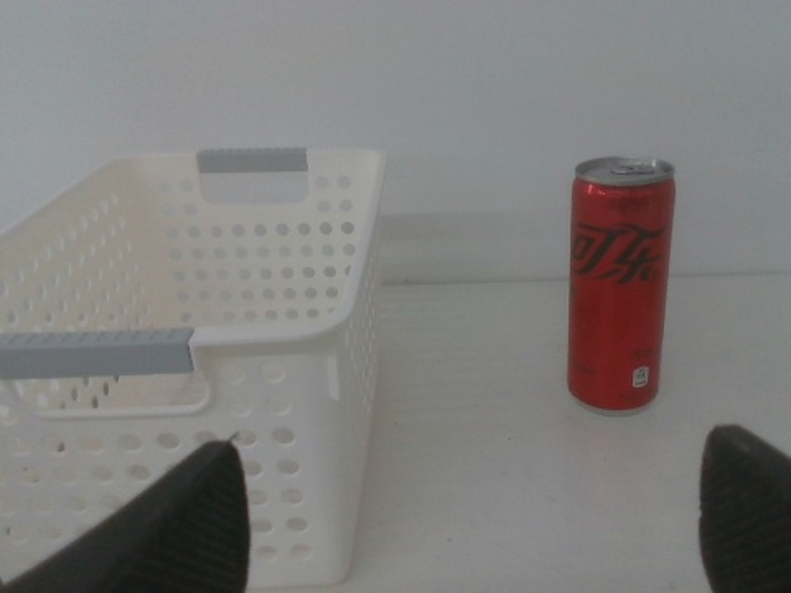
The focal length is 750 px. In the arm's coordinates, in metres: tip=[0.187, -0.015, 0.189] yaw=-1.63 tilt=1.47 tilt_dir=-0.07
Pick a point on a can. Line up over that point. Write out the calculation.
Can: at (620, 284)
Going straight down, the gripper lands: below the picture
Error right in the picture ≈ 0.091 m
Error up in the picture ≈ 0.270 m
Picture right, in the arm's axes = (cos(yaw), sin(yaw)) = (cos(-1.63), sin(-1.63)) = (-0.059, -0.998)
Picture up, in the arm's axes = (-sin(yaw), cos(yaw)) = (0.998, -0.059)
Move = error right × picture right + error up × picture up = 0.091 × (-0.059, -0.998) + 0.270 × (0.998, -0.059) = (0.264, -0.107) m
Target = tip + move = (0.187, -0.015) + (0.264, -0.107) = (0.451, -0.122) m
Length of the move = √(0.264² + (-0.107)²) = 0.285 m
Lined up to begin with (within 0.02 m)? 0.285 ≥ 0.02, so no
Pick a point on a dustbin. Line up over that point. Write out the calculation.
Dustbin: at (170, 363)
Going straight down, the gripper lands: below the picture
Error right in the picture ≈ -0.101 m
Error up in the picture ≈ 0.134 m
Picture right, in the arm's axes = (cos(yaw), sin(yaw)) = (cos(-1.63), sin(-1.63)) = (-0.059, -0.998)
Picture up, in the arm's axes = (-sin(yaw), cos(yaw)) = (0.998, -0.059)
Move = error right × picture right + error up × picture up = -0.101 × (-0.059, -0.998) + 0.134 × (0.998, -0.059) = (0.140, 0.093) m
Target = tip + move = (0.187, -0.015) + (0.140, 0.093) = (0.327, 0.078) m
Length of the move = √(0.140² + 0.093²) = 0.168 m
Lined up to begin with (within 0.02 m)? 0.168 ≥ 0.02, so no
